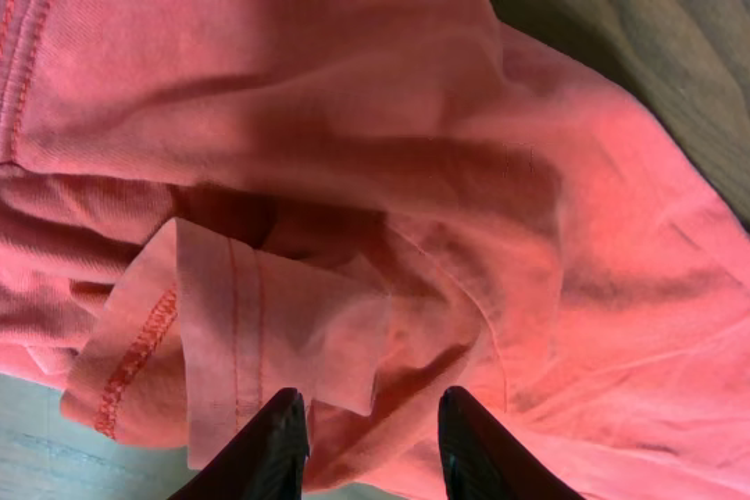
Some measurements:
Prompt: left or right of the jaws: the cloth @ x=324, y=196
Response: left

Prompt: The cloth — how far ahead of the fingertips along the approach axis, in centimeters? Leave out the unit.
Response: 7.5

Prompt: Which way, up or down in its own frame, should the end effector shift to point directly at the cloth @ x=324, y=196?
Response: up

